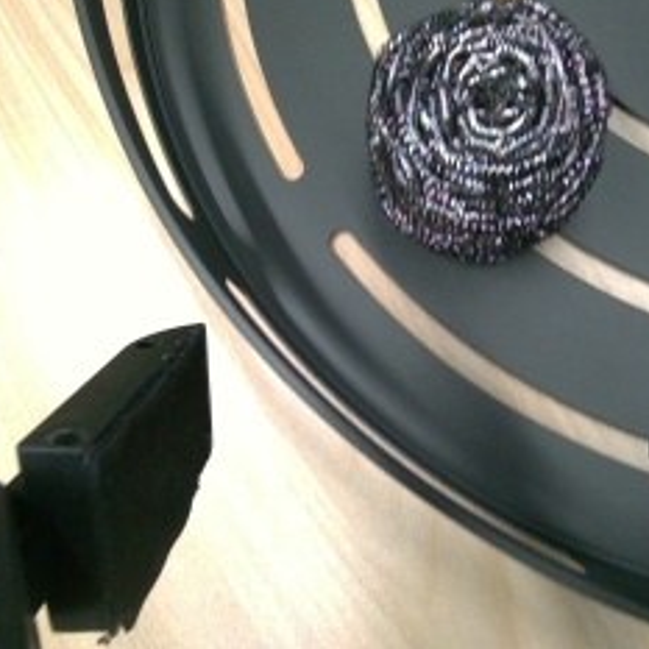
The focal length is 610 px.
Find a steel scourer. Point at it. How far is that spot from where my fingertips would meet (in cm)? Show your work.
Where the fingertips would meet: at (420, 349), depth ~ 11.2 cm
Steel scourer: at (488, 123), depth ~ 13.5 cm
Ahead = object depth - fingertip depth = 13.5 - 11.2 = 2.3 cm
Right of the fingertips ~ 1.7 cm
Down from the fingertips ~ -4.9 cm
Total distance = sqrt(ahead**2 + right**2 + down**2) = sqrt(2.3**2 + 1.7**2 + (-4.9)**2) = 5.7 cm
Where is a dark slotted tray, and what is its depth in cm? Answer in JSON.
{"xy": [243, 149], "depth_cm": 18.2}
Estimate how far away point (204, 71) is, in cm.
18.7
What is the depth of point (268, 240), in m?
0.178
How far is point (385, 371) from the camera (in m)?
0.172
